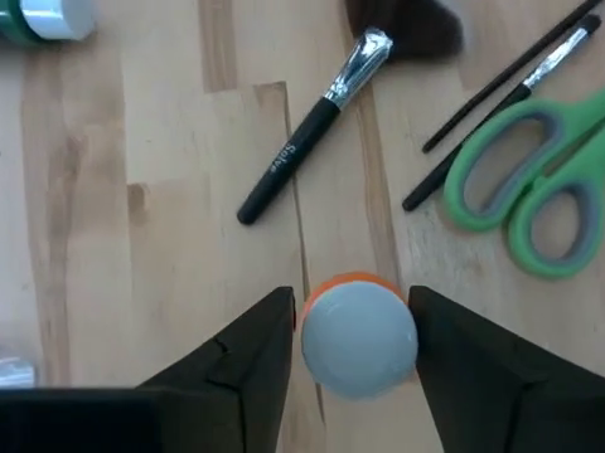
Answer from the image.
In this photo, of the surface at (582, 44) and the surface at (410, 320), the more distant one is the surface at (582, 44).
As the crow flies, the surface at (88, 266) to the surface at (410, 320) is 17.5 centimetres.
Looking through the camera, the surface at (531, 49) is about 19.6 centimetres away.
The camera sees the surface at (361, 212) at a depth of 19.5 centimetres.
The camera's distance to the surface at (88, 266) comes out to 20.6 centimetres.
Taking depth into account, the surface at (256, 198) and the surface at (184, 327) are 7.1 centimetres apart.
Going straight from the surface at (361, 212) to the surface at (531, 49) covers 11.6 centimetres.
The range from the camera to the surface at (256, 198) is 19.4 centimetres.
